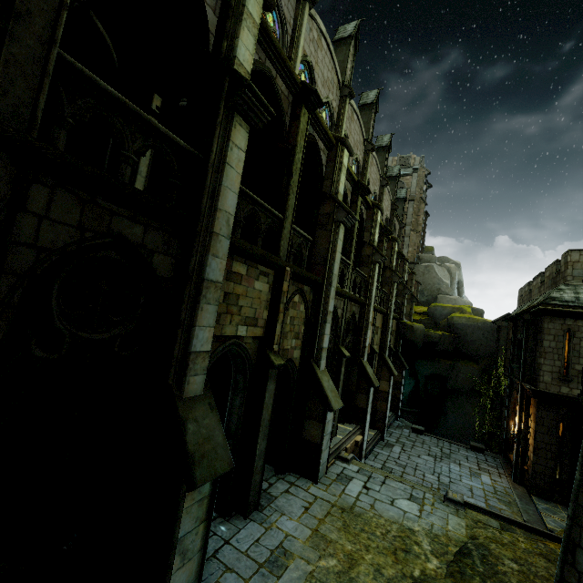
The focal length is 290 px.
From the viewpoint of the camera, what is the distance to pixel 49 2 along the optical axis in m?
3.41

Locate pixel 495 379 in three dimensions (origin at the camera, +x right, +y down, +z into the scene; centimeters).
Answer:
(1668, 720, 2388)

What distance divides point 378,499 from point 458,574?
9.31ft

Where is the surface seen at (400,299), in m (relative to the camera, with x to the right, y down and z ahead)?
(9.84, 0.70, 26.36)

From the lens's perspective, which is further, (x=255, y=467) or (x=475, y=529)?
(x=475, y=529)

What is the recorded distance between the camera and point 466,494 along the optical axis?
47.4ft

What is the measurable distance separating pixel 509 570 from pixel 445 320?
26.5 m

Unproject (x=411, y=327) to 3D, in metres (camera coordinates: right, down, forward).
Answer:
(10.46, 3.14, 25.45)

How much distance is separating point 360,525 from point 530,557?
13.6 ft

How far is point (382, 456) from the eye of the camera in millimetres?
17250

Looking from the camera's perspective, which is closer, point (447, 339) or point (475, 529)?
point (475, 529)

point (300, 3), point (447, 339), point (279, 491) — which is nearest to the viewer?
point (279, 491)

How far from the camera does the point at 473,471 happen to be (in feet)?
56.4

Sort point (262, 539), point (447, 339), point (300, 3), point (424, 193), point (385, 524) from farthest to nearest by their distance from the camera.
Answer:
point (424, 193) → point (447, 339) → point (300, 3) → point (385, 524) → point (262, 539)

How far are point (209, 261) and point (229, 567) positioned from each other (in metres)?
6.22

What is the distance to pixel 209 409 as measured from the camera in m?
5.43

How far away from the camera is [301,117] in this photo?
8523mm

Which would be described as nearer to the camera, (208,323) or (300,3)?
(208,323)

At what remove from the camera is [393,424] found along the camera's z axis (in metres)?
23.8

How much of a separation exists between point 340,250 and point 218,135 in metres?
6.48

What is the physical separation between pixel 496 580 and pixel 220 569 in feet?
20.0

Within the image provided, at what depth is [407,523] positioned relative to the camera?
8.23 metres

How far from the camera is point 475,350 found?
1094 inches
